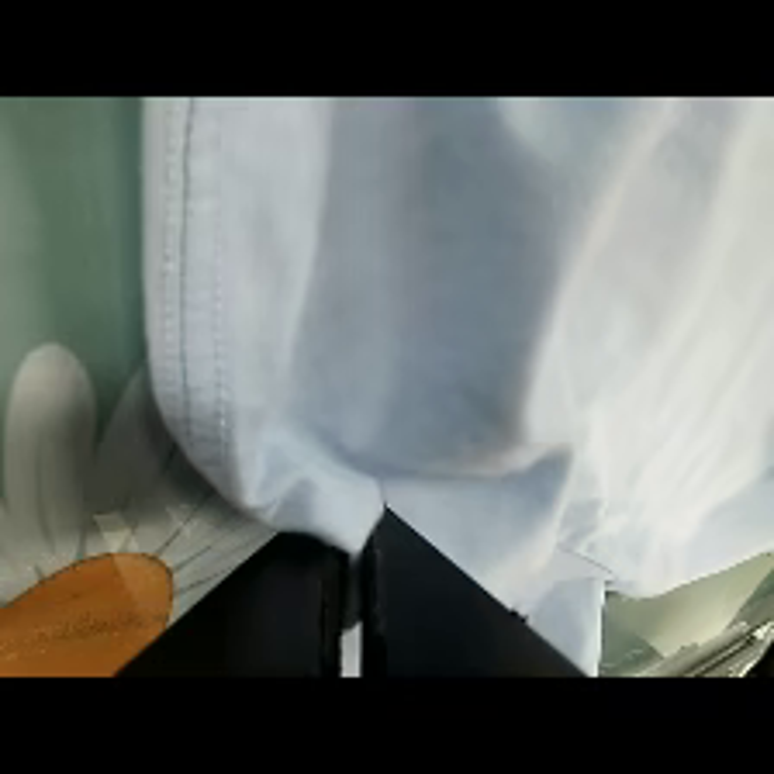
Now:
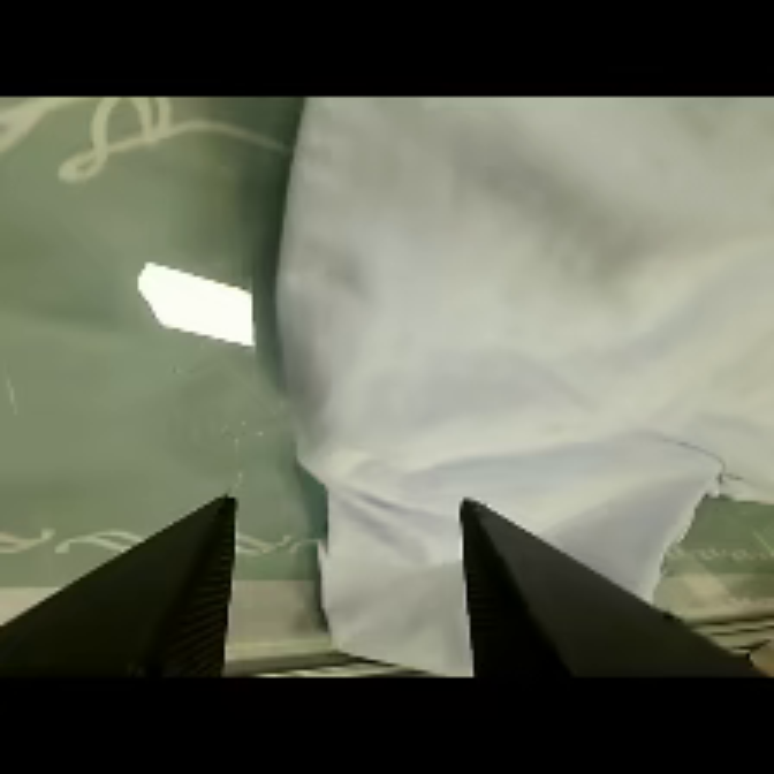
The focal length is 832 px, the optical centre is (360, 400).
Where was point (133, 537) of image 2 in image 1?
out of view
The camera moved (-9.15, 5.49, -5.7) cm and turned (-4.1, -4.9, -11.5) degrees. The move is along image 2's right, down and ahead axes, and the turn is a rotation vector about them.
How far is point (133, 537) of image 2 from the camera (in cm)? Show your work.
In image 1: out of view, so can't triangulate
Depth ≈ 22.6 cm
